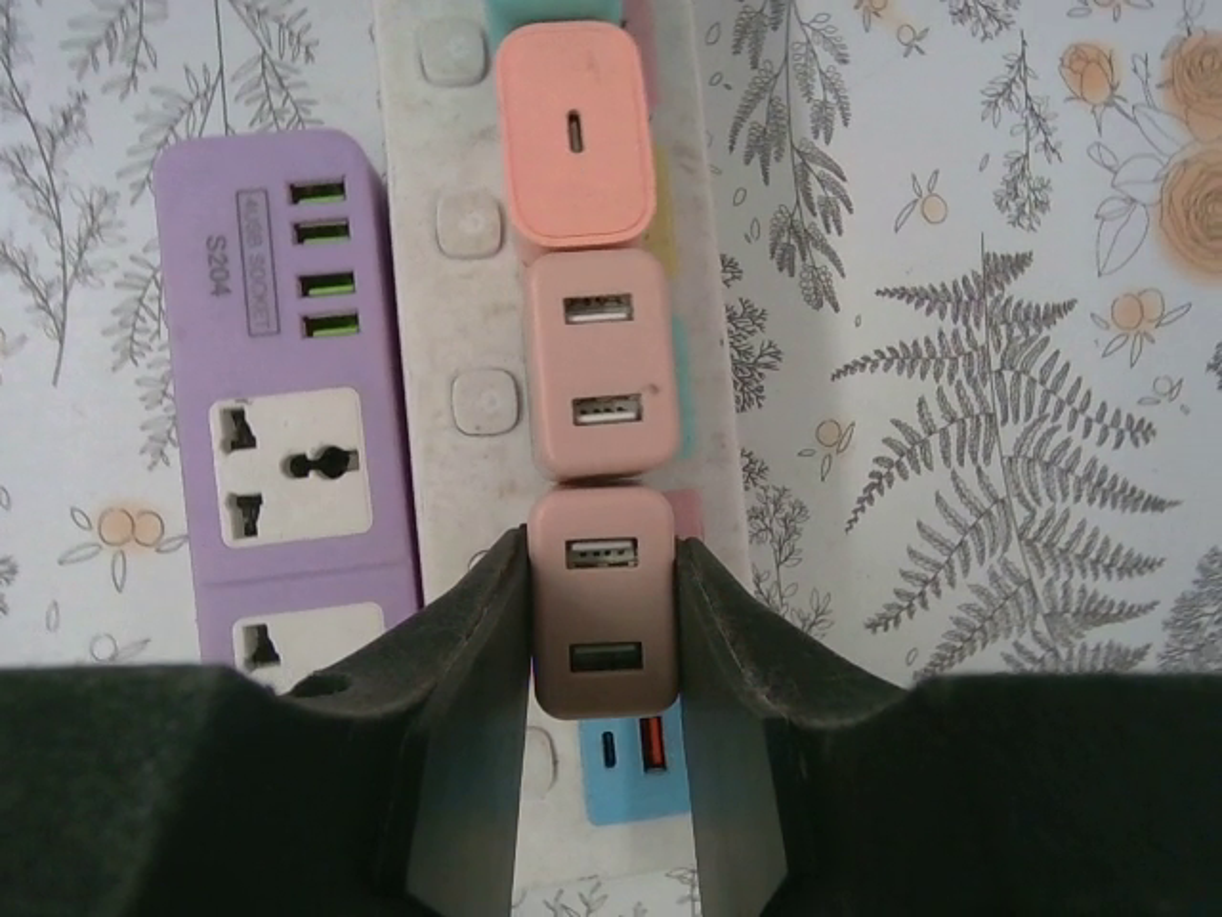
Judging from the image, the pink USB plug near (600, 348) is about 4cm long.
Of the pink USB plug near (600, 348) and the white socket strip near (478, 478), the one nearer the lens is the pink USB plug.
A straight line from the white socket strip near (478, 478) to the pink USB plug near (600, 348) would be 6cm long.
